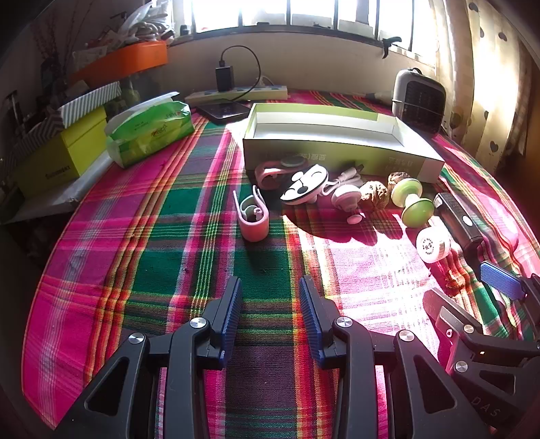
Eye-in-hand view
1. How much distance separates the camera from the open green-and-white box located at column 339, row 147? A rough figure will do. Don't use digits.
One hundred eighty-eight millimetres
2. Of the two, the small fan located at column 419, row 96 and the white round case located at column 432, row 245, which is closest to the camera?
The white round case
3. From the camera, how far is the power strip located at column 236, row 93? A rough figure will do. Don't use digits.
Four hundred thirty-three millimetres
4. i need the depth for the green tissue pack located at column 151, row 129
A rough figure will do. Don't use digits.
Two hundred fifty millimetres
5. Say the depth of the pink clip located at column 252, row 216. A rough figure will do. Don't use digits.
One hundred fifty-four millimetres
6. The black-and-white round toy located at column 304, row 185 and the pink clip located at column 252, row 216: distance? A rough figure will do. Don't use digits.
Forty-nine millimetres
